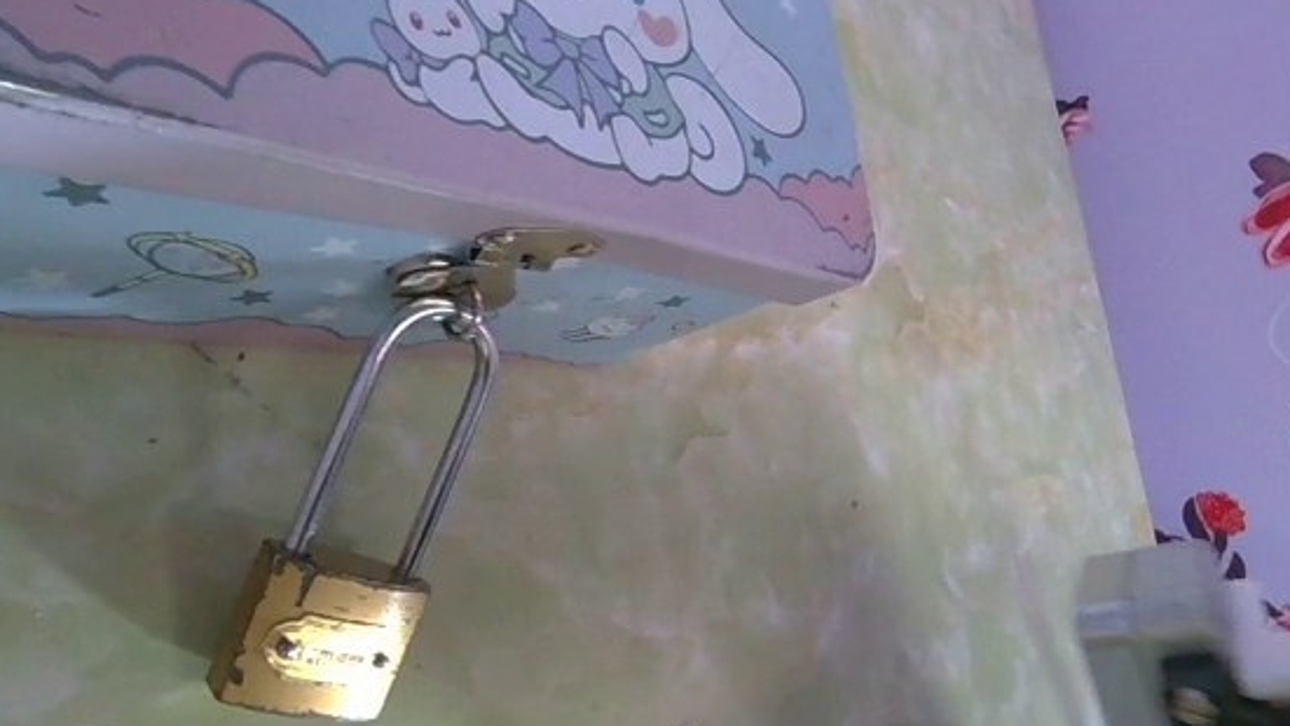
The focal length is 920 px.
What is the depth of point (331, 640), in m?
0.150
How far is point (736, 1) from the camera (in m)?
0.172
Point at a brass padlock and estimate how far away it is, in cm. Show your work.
Pixel: (324, 624)
Opposite edges: (284, 713), (461, 300)
Size in pixels = √((461 − 284)² + (713 − 300)²) = 449 px
Physical size ≈ 7.3 cm
Depth = focal length × physical size ÷ size in pixels = 920 × 7.3 ÷ 449 = 15.0 cm
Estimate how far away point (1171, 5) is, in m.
0.611
